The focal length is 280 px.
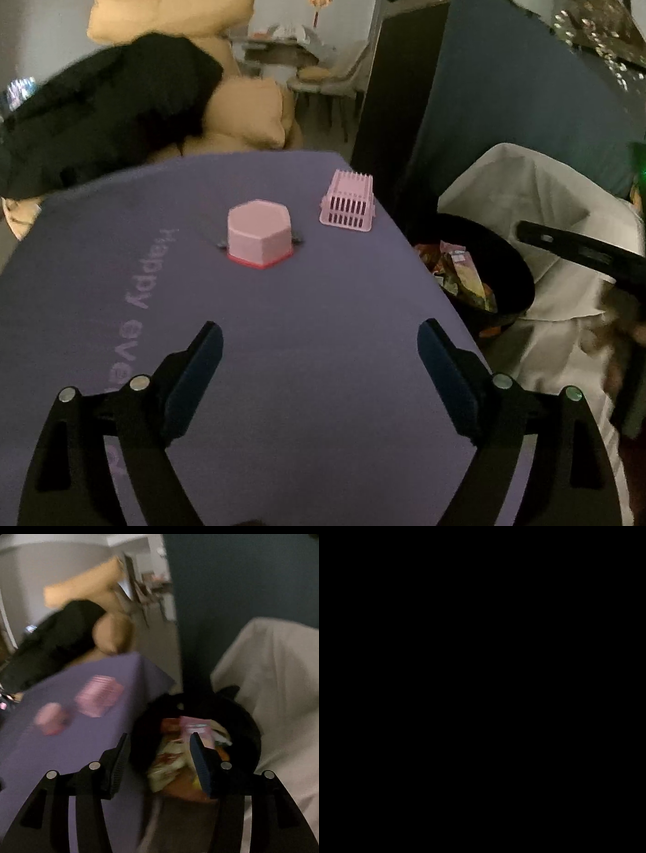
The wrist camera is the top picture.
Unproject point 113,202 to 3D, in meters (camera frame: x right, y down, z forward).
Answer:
(-0.295, -0.083, 0.310)

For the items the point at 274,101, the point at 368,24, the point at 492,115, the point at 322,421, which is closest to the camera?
the point at 322,421

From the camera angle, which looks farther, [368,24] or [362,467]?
[368,24]

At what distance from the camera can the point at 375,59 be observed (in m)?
0.676

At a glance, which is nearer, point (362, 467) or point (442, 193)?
point (362, 467)

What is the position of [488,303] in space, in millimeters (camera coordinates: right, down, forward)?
(249, 63, 373)

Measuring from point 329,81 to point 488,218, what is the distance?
6.155 ft

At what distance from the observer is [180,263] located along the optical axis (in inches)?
9.74

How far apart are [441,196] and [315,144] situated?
5.793 ft

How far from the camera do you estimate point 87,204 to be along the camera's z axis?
11.80 inches

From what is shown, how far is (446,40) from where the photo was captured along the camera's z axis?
0.308 metres

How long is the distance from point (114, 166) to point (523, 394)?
0.544 meters

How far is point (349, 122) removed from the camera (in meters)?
2.543

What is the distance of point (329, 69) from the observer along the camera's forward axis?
1.955 metres

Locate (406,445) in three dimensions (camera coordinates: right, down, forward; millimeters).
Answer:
(54, 119, 149)

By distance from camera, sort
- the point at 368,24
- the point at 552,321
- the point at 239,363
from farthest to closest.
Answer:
the point at 368,24, the point at 552,321, the point at 239,363

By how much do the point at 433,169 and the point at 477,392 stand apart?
0.483 metres

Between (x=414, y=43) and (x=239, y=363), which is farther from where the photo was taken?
(x=414, y=43)

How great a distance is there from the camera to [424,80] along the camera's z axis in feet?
1.278

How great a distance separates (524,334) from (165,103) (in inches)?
30.78

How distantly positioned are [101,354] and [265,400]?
5.33 inches

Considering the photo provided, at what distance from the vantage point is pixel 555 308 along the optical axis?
0.326 m

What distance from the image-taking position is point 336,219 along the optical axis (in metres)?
0.309
